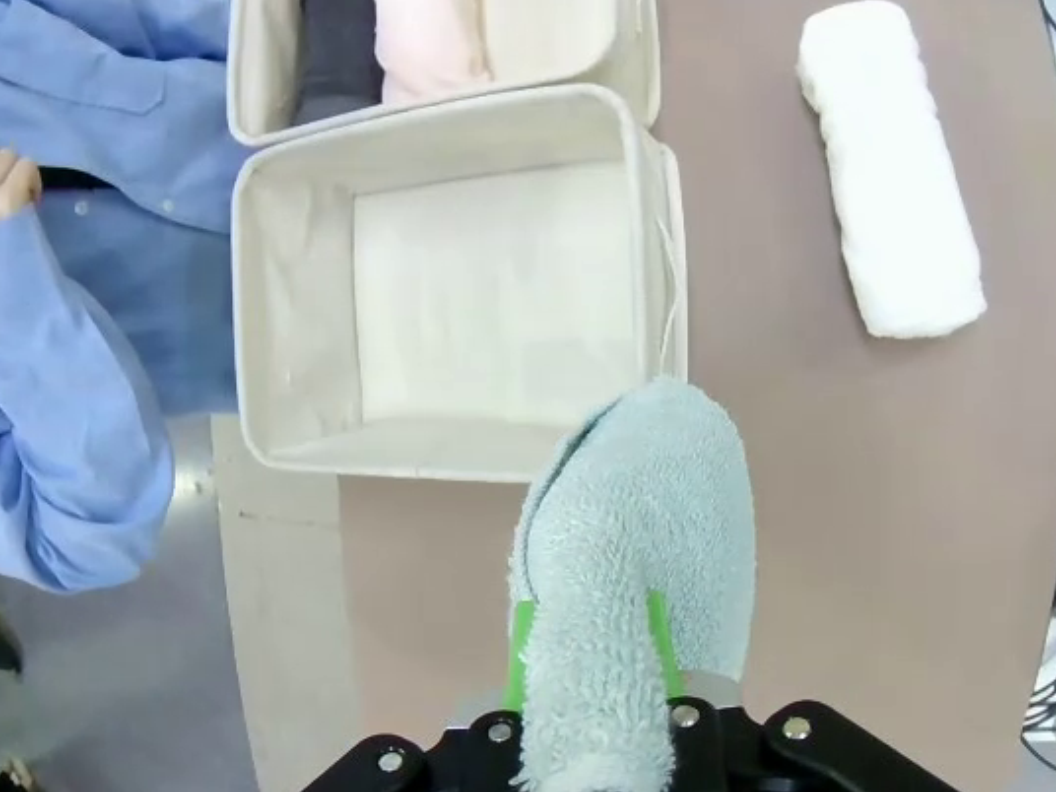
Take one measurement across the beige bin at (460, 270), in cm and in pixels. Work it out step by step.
Physical size ~ 22.5 cm
Edges: (451, 102), (468, 480)
Apparent size = sqrt((468 - 451)**2 + (480 - 102)**2) = 378 px
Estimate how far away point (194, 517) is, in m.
1.934
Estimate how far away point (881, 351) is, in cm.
44.5
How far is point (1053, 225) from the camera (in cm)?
38.2
